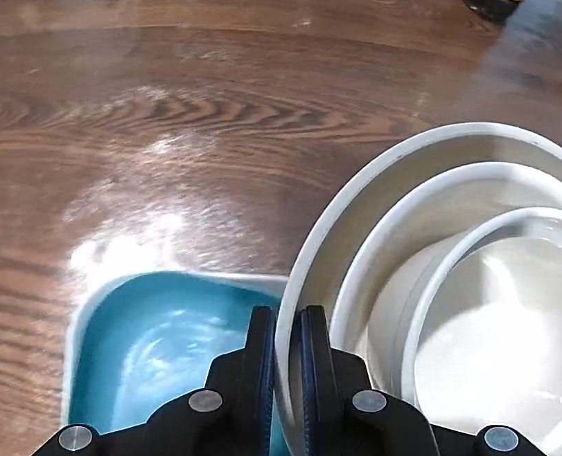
Which one is more in the foreground, the point at (153, 317) or the point at (214, 241)?
Answer: Closer: the point at (153, 317)
Which one is more in the foreground, the point at (48, 173) or the point at (558, 19)?
Answer: Closer: the point at (48, 173)
Which one is more in the foreground, the point at (197, 160) or the point at (389, 84)?
Answer: Closer: the point at (197, 160)
If I'm looking through this camera, how far away is the point at (294, 112)? Roughly is fine.
Answer: Depth: 0.28 m.
